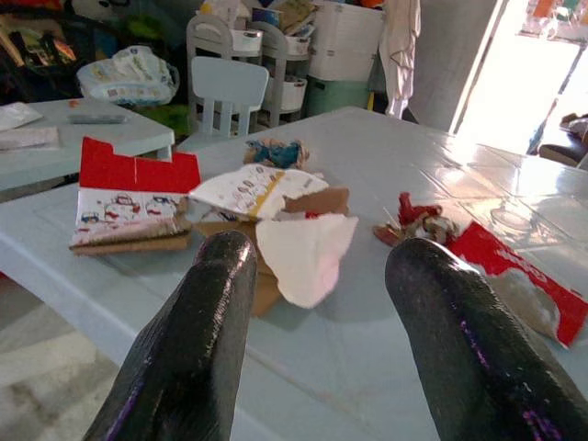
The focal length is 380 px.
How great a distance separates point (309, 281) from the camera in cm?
24.1

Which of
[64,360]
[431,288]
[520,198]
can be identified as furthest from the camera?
[64,360]

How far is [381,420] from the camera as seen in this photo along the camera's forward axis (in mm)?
206

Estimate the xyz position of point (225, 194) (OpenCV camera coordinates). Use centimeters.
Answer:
(-5.7, -1.8, 29.8)

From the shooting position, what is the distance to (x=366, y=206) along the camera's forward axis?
0.43 metres

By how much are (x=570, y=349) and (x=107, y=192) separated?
389mm

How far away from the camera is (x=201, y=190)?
300 mm

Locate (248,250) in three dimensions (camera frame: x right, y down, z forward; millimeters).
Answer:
(-12, 9, 96)

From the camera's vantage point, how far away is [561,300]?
283mm

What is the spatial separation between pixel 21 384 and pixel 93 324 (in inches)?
37.16

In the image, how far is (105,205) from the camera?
0.32 metres

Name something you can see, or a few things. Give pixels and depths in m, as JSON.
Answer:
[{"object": "cardboard", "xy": [295, 249], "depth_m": 0.264}]

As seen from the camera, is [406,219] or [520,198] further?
[520,198]

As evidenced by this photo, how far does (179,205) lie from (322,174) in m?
0.21

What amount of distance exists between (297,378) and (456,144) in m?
0.69

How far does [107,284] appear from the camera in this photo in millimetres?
270

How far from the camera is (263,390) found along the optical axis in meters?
0.21

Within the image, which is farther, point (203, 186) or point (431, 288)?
point (203, 186)
